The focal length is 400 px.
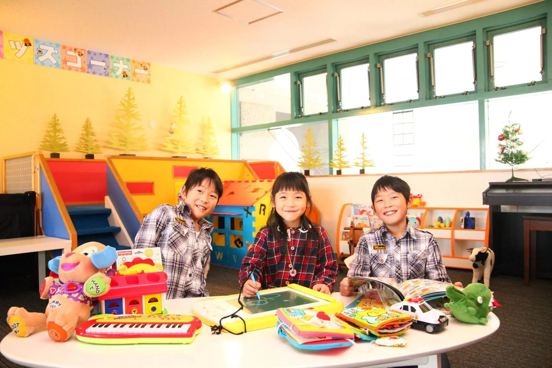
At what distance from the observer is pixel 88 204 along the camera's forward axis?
474 centimetres

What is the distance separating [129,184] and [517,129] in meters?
3.96

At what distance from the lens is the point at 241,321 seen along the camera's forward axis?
96 cm

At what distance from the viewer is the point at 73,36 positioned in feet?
16.1

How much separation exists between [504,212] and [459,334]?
3.74 meters

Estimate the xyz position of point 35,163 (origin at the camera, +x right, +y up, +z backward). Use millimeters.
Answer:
(-2175, 184, -3594)

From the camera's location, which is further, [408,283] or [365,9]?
[365,9]

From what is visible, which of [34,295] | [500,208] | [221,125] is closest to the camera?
[34,295]

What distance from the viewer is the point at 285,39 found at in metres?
5.14

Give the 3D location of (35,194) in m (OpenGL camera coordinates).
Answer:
(-2.18, -0.10, -3.58)

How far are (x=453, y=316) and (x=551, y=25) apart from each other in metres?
4.32

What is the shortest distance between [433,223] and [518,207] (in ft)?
2.91

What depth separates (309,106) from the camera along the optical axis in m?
6.19

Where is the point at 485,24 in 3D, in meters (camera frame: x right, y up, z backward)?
(2.36, 1.81, -4.48)

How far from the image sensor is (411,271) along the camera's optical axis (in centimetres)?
151

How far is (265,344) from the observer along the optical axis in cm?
87

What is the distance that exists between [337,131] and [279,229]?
4392mm

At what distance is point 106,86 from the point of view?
5586 millimetres

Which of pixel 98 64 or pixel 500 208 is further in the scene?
pixel 98 64

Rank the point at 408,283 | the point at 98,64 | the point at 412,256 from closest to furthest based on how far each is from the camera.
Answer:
the point at 408,283, the point at 412,256, the point at 98,64

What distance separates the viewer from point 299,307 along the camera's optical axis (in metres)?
1.06

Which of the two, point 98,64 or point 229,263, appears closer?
point 229,263

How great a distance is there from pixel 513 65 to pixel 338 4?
2.11 m
